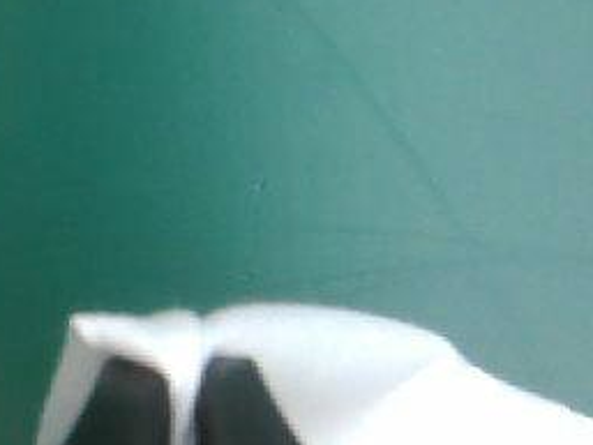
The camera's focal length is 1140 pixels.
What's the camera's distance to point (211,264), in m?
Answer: 0.271 m
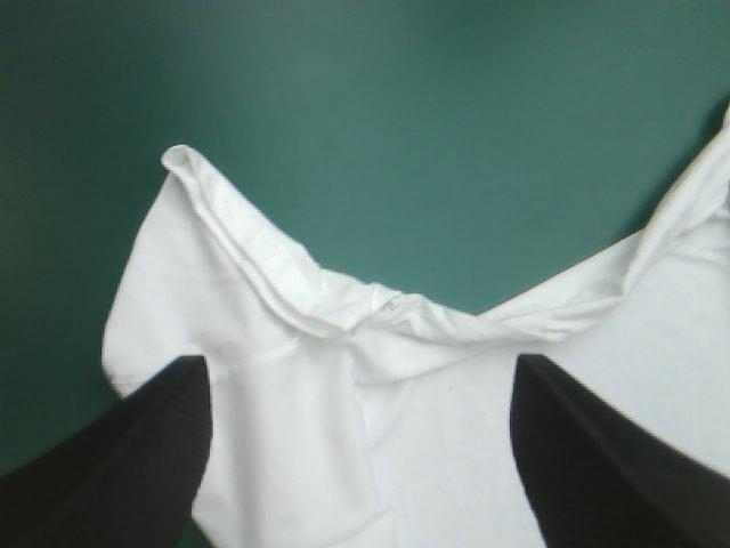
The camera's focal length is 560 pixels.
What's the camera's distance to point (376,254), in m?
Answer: 0.385 m
